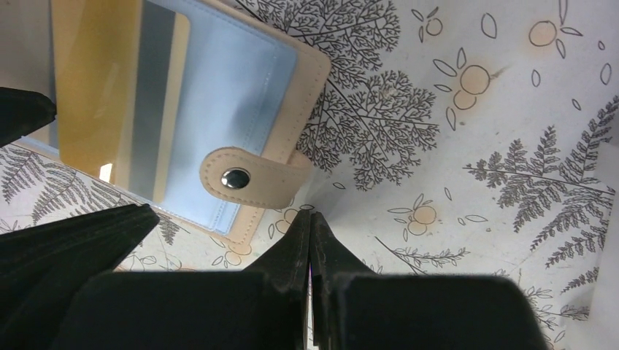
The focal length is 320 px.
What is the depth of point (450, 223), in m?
0.143
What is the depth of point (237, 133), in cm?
13.2
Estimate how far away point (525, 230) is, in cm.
13.8
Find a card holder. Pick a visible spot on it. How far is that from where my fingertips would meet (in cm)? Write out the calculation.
Where the fingertips would meet: pixel (310, 217), depth ≈ 14.9 cm
Card holder: pixel (192, 117), depth ≈ 13.2 cm
Forward = object depth − fingertip depth = 13.2 − 14.9 = -1.7 cm
Right of the fingertips ≈ -4.9 cm
Down from the fingertips ≈ -4.4 cm
Straight-line distance = √(forward² + right² + down²) = √((-1.7)² + (-4.9)² + (-4.4)²) = 6.8 cm
